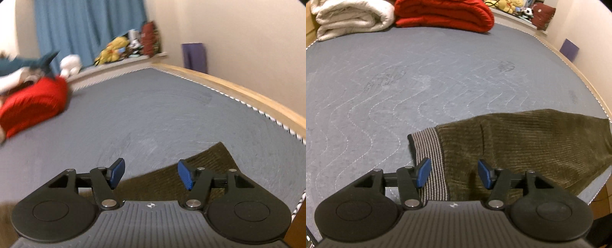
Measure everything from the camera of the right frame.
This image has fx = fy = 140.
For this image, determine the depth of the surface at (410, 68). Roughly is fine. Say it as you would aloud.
Thirty-seven centimetres.
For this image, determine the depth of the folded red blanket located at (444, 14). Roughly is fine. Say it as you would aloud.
Sixty centimetres.
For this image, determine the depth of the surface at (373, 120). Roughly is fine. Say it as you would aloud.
Twenty-five centimetres.
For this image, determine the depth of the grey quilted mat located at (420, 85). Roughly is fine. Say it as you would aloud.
Thirty-three centimetres.
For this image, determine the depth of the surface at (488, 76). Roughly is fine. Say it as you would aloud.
Forty-two centimetres.
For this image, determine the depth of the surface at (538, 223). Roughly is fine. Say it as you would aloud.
Four centimetres.
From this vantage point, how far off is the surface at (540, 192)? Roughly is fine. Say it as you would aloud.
Six centimetres.
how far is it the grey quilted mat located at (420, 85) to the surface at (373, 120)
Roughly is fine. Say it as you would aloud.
Fourteen centimetres.
